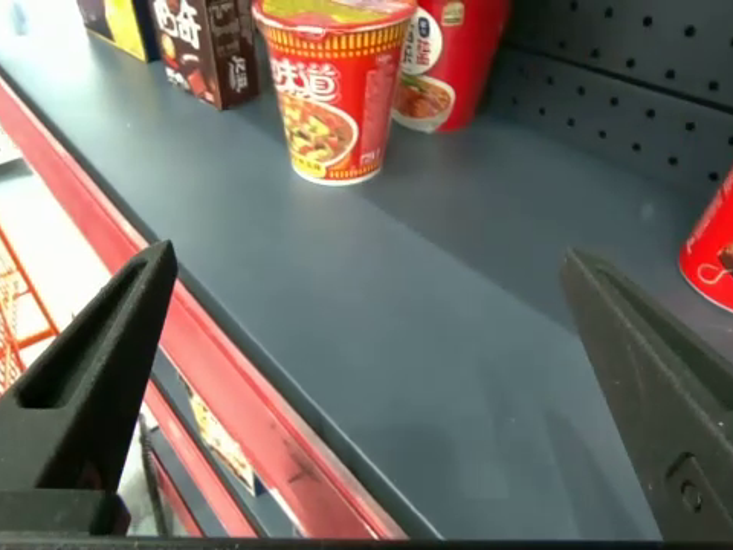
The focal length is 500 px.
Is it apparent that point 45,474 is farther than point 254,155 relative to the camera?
No

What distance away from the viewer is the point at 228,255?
0.868 feet

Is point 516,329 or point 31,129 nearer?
point 516,329

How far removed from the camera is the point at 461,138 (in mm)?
347

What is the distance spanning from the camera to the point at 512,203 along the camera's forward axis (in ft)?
0.97

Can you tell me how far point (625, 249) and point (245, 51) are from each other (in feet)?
0.94

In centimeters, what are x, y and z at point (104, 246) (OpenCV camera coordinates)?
(-16.7, -1.8, 30.6)

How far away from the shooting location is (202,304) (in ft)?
0.83

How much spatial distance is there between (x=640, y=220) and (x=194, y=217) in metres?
0.26

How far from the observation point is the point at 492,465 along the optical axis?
0.19m

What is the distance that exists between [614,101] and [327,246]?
206mm

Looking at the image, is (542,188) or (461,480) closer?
(461,480)

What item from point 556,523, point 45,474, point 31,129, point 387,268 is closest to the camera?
point 45,474

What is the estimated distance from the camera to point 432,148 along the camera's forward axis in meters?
0.34

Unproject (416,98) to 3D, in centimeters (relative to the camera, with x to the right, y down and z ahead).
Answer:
(3.2, -11.7, 33.3)

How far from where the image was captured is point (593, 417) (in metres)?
0.20

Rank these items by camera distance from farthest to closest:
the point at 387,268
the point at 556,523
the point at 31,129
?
the point at 31,129
the point at 387,268
the point at 556,523

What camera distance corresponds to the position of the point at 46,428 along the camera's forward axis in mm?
68

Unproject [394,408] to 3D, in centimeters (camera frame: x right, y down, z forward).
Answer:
(1.1, 5.4, 20.3)

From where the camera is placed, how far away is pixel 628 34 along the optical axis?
0.29 metres

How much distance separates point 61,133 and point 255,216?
187 millimetres

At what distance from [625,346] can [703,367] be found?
0.01 metres
